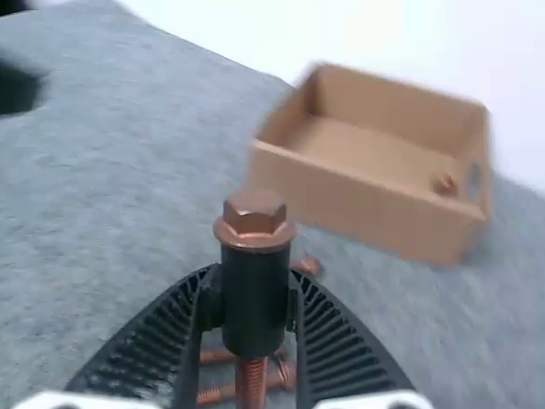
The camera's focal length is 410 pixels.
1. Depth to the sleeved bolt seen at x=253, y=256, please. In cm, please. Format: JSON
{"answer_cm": 10.7}
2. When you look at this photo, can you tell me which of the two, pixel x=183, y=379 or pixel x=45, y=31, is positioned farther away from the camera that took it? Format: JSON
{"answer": "pixel x=45, y=31"}
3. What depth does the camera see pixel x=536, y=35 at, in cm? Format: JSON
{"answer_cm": 37.4}
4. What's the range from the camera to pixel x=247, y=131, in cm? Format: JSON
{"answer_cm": 45.6}
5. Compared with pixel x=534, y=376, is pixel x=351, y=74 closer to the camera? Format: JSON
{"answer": false}
